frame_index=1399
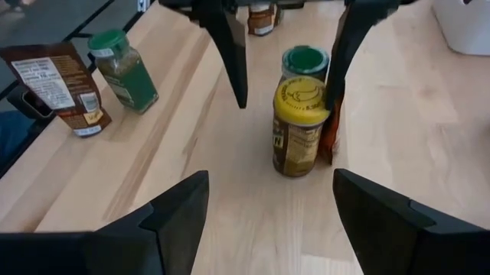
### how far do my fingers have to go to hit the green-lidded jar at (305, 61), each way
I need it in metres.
Head 0.046 m right, 0.042 m up and 0.150 m forward.

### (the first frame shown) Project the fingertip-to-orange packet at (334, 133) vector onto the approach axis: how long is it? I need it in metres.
Approximately 0.124 m.

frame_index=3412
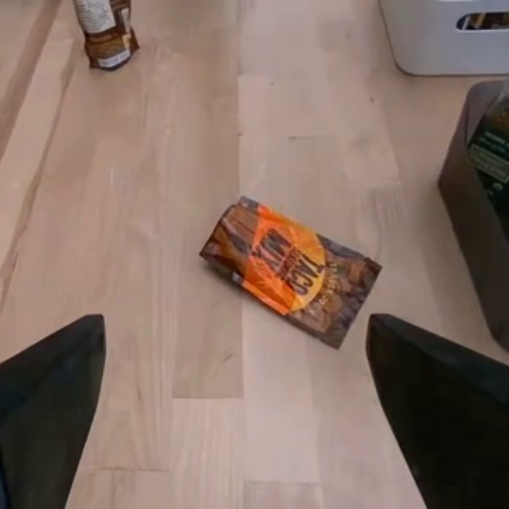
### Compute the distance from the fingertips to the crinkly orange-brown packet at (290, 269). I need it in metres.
Around 0.240 m to the crinkly orange-brown packet at (290, 269).

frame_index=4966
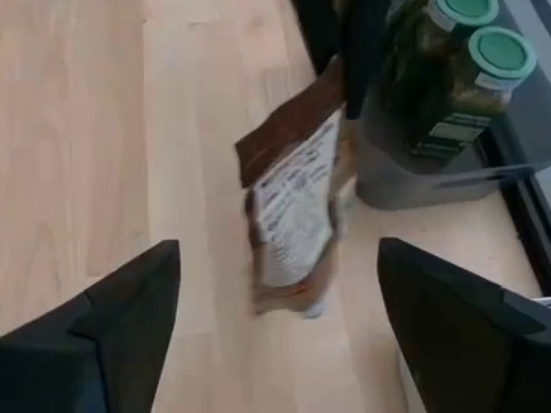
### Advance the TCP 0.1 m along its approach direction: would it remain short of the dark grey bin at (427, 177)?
yes

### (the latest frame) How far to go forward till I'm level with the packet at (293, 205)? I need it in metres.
0.019 m from the fingertips.

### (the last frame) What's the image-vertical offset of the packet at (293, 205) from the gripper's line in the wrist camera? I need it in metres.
That's 0.007 m up, gripper frame.

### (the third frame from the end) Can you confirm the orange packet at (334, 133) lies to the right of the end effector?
yes

